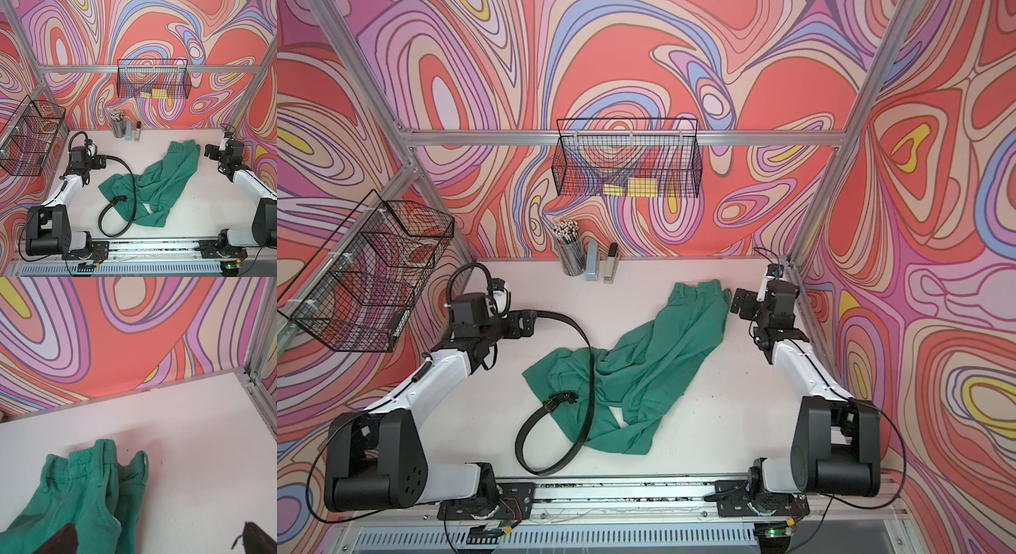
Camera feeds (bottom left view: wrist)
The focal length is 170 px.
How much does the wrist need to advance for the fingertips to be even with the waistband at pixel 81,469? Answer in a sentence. Along the tool axis, the waistband at pixel 81,469 sits beyond the tool tip by 139 mm.
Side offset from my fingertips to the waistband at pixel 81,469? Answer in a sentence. The lateral move that lines the hand up with the waistband at pixel 81,469 is 118 mm to the left.
